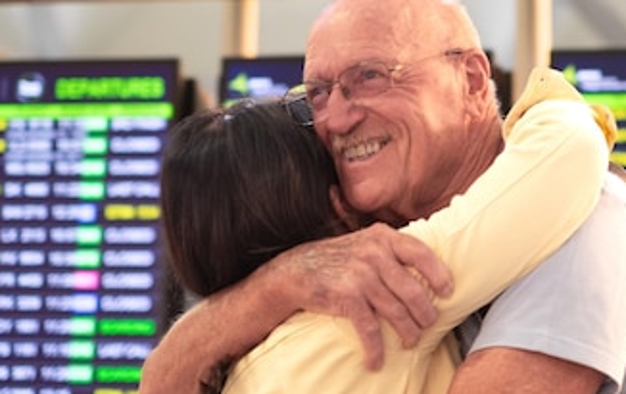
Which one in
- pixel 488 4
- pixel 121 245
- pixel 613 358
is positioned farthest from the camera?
pixel 488 4

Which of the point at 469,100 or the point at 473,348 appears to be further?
the point at 469,100

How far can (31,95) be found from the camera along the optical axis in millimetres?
4885

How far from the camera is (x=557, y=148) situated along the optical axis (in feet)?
6.75

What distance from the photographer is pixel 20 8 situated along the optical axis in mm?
7547

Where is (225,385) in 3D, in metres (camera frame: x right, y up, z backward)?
(-0.11, -0.25, -2.17)

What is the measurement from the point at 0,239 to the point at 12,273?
4.3 inches

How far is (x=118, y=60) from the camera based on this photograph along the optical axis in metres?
4.84

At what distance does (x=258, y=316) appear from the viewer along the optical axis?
2103 mm

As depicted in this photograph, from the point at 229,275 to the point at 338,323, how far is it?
249mm

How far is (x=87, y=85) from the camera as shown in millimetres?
4848

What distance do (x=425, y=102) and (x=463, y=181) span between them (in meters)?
0.14

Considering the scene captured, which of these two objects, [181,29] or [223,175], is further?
[181,29]

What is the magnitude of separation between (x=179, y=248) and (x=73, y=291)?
2.59 m

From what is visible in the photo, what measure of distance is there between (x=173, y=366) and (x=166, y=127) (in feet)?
8.32

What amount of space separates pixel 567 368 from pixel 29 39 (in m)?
5.83

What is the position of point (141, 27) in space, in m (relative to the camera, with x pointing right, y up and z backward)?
(-0.79, 0.77, -7.56)

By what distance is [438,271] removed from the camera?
1992 mm

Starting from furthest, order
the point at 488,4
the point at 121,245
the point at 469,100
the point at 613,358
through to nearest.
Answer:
the point at 488,4, the point at 121,245, the point at 469,100, the point at 613,358

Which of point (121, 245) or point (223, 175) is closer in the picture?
point (223, 175)

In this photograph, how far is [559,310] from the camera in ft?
6.48

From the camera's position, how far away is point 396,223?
8.25ft

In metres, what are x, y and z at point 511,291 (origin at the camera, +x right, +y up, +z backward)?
(0.24, -0.12, -2.02)
